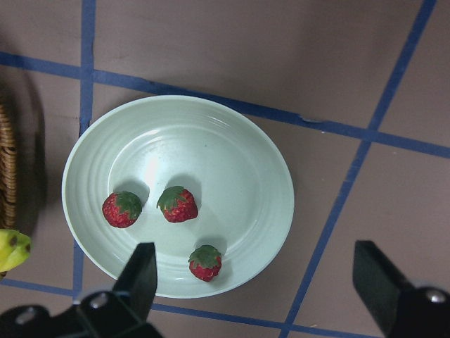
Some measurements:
> Estimate the small red strawberry @ column 177, row 204's real width, not how big it looks in the image.
A: 29 millimetres
B: 14 millimetres
A
> How far is the small red strawberry @ column 177, row 204 from where the picture was taken?
A: 173 millimetres
B: 108 millimetres
C: 275 millimetres
D: 439 millimetres
C
